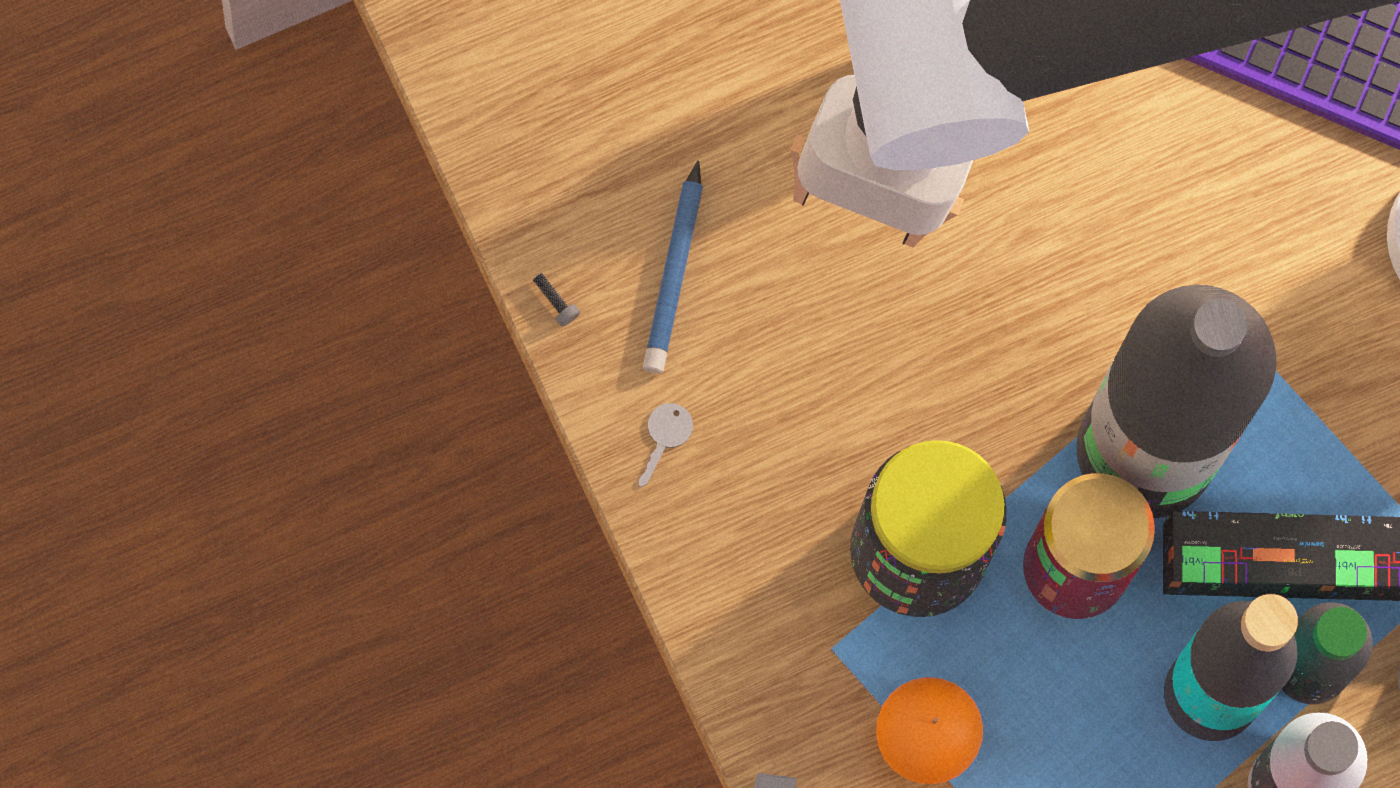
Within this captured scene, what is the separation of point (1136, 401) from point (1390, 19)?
0.416m

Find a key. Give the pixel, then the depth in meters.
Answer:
(666,433), 3.151 meters

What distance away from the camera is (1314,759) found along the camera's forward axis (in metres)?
2.977

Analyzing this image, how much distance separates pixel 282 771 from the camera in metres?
3.902

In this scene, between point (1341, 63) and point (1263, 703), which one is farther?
point (1341, 63)

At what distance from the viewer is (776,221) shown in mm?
3190

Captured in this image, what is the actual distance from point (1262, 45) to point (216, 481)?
3.533 ft

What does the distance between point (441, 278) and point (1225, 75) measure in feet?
3.118

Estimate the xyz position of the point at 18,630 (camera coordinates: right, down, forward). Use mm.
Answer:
(-524, 182, 3918)

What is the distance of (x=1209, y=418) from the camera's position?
2.921 meters

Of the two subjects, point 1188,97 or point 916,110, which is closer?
point 916,110

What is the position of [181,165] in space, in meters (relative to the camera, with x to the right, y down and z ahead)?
(-0.408, -0.180, 4.012)

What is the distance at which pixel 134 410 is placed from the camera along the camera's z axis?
396.4cm

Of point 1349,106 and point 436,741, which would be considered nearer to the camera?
point 1349,106

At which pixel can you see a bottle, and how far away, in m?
(1232, 667), 2.966 m

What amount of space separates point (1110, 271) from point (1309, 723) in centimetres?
34.2

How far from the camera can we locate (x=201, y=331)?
3981mm

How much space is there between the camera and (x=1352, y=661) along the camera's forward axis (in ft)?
10.000

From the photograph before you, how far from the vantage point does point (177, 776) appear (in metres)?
3.897
